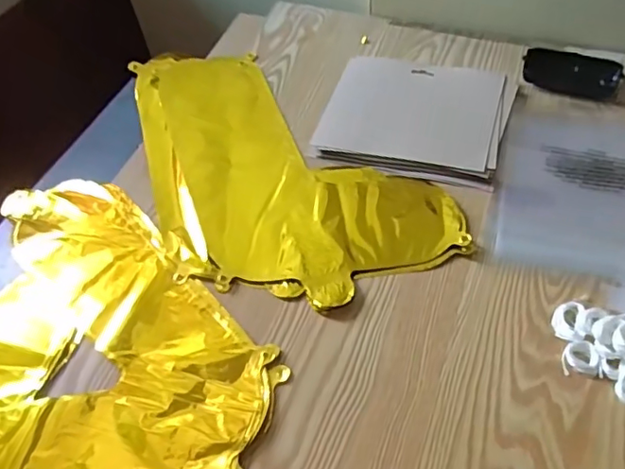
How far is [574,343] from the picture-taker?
0.456 m

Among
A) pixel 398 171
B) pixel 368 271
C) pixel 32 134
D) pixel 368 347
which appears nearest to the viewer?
pixel 368 347

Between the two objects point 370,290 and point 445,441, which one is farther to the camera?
point 370,290

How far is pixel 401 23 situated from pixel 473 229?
384 millimetres

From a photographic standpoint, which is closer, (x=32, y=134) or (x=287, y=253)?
(x=287, y=253)

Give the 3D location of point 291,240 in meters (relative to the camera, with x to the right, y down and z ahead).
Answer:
(-0.020, 0.008, 0.560)

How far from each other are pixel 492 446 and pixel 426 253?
193 millimetres

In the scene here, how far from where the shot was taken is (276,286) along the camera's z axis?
0.527 m

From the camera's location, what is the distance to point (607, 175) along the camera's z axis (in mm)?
588

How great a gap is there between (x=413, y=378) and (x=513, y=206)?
226mm

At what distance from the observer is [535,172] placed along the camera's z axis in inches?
23.58

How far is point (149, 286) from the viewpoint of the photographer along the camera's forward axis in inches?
21.23

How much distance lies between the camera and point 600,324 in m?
0.447

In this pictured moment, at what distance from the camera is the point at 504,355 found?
0.459 meters

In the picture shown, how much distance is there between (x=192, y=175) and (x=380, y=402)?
33.5 cm

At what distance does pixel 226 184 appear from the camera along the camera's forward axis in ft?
2.055

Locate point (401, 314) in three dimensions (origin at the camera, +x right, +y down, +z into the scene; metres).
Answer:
(0.081, 0.073, 0.496)

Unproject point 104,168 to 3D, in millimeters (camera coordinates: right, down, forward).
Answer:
(-277, -85, 768)

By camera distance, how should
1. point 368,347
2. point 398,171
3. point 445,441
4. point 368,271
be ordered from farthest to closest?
point 398,171 → point 368,271 → point 368,347 → point 445,441

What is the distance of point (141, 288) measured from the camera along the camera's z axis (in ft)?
1.771

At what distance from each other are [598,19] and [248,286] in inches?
22.32

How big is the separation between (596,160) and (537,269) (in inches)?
6.81
